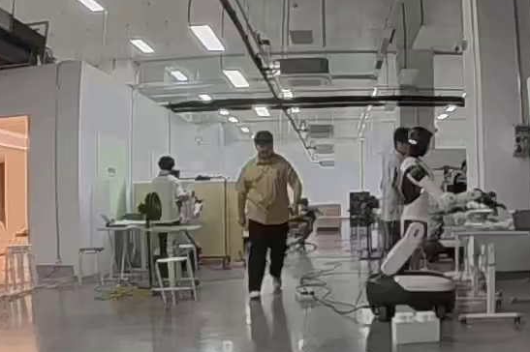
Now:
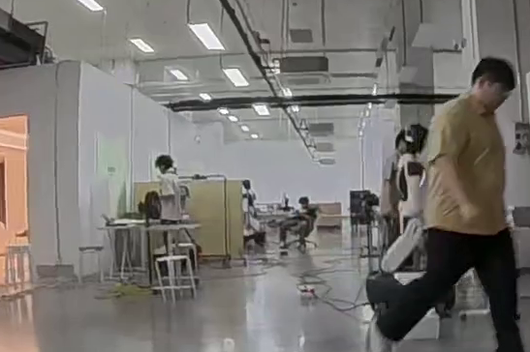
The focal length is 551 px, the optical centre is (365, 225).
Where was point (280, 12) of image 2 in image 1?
[280, 13]
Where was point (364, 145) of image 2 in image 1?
[364, 147]
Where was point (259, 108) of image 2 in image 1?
[259, 110]
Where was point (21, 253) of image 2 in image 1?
[21, 254]
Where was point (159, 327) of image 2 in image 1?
[159, 328]
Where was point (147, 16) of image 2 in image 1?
[148, 17]
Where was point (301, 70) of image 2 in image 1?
[302, 71]
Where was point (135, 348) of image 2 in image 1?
[135, 350]
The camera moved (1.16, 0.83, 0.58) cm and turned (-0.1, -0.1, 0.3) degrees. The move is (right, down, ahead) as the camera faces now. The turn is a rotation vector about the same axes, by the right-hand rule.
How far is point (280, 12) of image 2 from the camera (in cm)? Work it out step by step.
Same point in image 1: (280, 13)
Lens distortion: too large to triangulate
Estimated depth ≈ 800.7 cm
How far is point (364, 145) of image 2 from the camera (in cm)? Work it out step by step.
Same point in image 1: (364, 147)
Lens distortion: small
Corrected for the turn = (364, 147) rotated by (0.1, 0.1, -0.3) degrees = (365, 146)
Shift in x = 365 - 364 = 1 px, too small to triangulate
Estimated depth ≈ 760.2 cm
